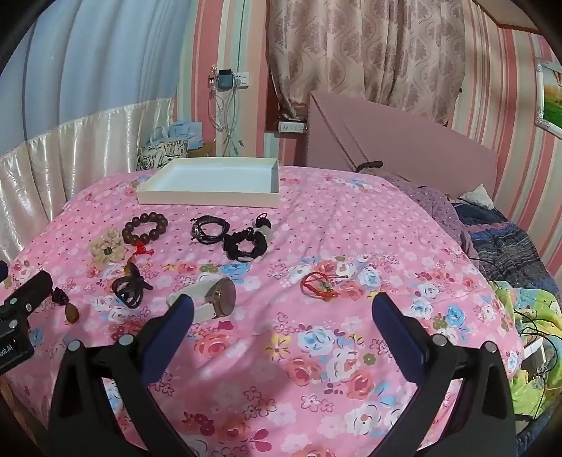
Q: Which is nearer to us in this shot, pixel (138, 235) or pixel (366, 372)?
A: pixel (366, 372)
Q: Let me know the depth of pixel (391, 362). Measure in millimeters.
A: 186 mm
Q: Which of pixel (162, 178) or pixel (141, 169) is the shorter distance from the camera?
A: pixel (162, 178)
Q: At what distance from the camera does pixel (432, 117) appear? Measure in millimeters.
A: 1131 mm
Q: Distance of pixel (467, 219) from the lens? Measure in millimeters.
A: 1000 mm
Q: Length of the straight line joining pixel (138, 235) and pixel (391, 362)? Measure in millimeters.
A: 438 mm
